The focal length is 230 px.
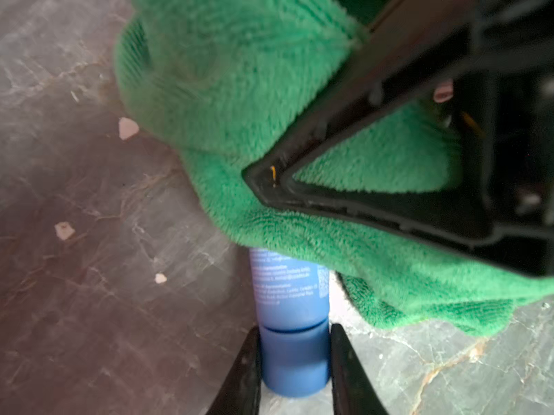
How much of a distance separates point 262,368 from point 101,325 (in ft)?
0.261

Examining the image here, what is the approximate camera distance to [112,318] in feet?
0.353

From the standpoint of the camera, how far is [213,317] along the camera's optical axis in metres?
0.109

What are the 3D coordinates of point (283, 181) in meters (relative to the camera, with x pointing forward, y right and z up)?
(0.069, 0.002, 0.007)

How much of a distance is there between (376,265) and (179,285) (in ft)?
0.279

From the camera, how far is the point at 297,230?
80mm

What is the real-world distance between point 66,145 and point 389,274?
13.9 centimetres

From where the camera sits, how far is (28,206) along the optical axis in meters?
0.107

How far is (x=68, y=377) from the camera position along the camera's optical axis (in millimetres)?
107

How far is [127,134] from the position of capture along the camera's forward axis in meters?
0.108

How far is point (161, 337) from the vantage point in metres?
0.108

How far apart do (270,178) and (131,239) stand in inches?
2.93

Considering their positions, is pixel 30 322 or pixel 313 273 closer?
pixel 313 273

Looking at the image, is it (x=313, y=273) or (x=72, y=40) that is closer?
(x=313, y=273)

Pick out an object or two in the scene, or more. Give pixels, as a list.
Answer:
- green cloth (234, 89)

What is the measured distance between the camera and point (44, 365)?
0.106 m

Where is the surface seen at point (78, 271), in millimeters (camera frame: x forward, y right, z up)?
(107, -85, -26)
